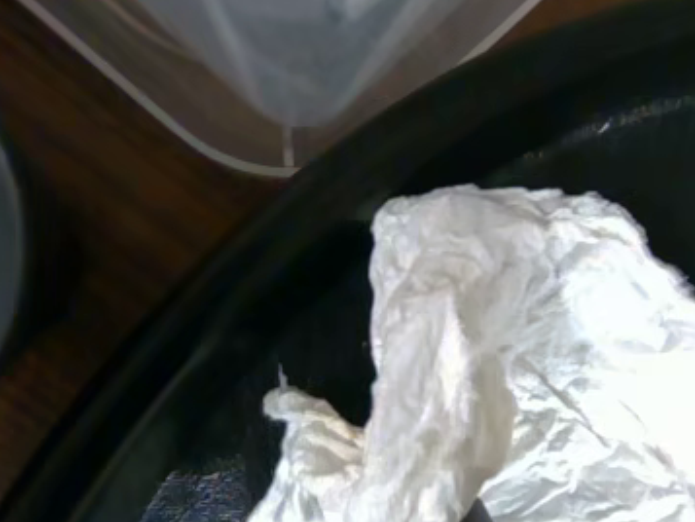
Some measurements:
Input: For the spot at x=571, y=166 and the spot at x=534, y=505, how much farther from the camera is the first?
Output: Around 2.9 cm
Input: Quick one: depth of the spot at x=676, y=258?
Output: Around 12.1 cm
Input: What distance is the spot at x=261, y=371 from the camera at?
Output: Around 11.1 cm
Input: The spot at x=581, y=6 — depth?
Output: Around 11.7 cm
Input: Estimate how far from the lens the spot at x=111, y=390 is.
Output: Around 10.4 cm
Input: Depth to the spot at x=546, y=96, please.
Output: Around 11.1 cm
